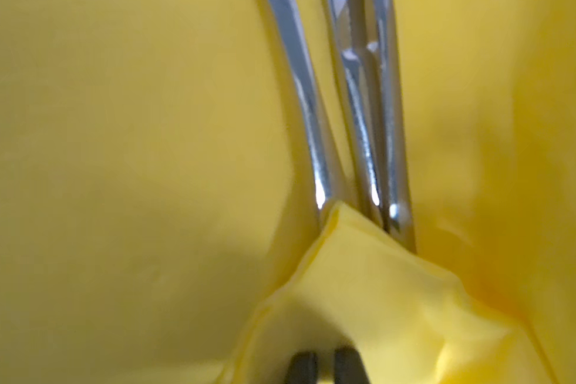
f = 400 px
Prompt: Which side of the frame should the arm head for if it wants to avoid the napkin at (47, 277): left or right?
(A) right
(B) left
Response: (A) right

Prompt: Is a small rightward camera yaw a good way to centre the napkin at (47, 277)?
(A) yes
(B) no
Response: (B) no

